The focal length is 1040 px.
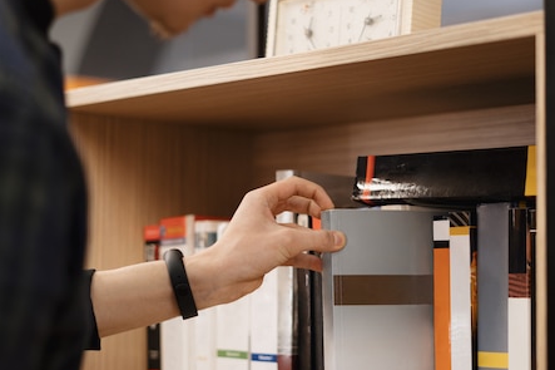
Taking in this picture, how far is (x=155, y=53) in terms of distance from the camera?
4504 millimetres

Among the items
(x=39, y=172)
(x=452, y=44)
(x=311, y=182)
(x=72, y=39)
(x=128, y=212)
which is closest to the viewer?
(x=39, y=172)

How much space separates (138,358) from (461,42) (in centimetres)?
83

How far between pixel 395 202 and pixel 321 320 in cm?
21

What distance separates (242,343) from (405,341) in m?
0.35

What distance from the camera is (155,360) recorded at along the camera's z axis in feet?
5.31

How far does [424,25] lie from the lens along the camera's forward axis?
1370 millimetres

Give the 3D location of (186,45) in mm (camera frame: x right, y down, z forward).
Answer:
(-373, -568, 4216)

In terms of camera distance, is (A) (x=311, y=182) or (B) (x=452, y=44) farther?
(A) (x=311, y=182)

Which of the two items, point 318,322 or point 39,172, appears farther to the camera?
point 318,322

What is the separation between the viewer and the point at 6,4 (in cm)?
56

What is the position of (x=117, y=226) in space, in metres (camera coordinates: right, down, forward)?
(-0.25, 0.07, 1.63)

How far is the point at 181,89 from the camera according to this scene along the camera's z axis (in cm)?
136

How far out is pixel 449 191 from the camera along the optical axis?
1.21 metres

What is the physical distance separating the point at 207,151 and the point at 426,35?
720 millimetres

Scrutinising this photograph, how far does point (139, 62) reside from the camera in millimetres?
4443

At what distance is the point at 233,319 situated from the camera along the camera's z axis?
1.52 m

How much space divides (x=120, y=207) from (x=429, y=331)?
605mm

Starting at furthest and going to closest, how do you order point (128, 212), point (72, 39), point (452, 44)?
point (72, 39) > point (128, 212) > point (452, 44)

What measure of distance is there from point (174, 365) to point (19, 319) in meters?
1.10

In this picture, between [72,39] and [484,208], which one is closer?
[484,208]

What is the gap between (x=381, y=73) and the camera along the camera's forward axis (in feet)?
3.97

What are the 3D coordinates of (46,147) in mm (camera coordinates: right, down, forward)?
(-115, -19, 513)
